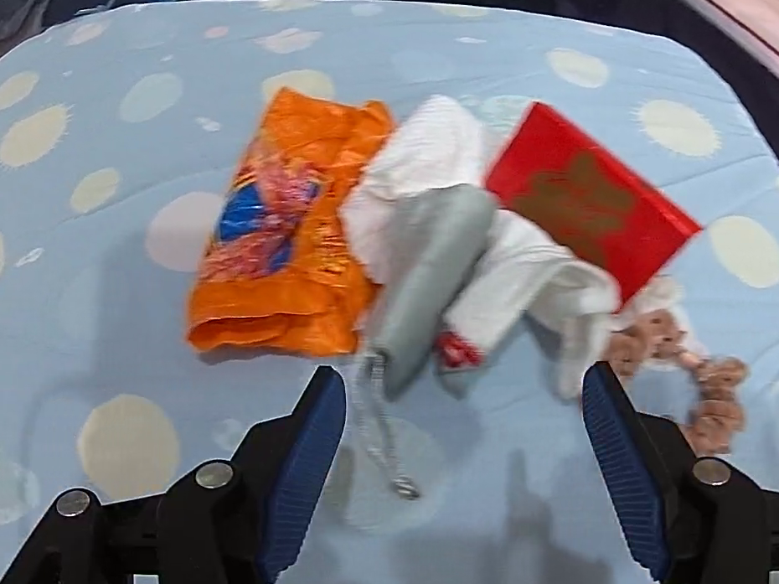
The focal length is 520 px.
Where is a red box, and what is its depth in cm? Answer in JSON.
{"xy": [590, 205], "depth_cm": 21.3}
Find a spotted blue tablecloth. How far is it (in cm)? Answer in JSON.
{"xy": [41, 331], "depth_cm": 18.0}
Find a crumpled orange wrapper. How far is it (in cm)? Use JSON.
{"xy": [284, 239], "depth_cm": 21.8}
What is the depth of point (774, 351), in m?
0.229
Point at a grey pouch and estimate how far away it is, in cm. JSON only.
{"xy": [439, 272], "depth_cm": 17.7}
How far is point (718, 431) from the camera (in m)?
0.185
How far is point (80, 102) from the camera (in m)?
0.277
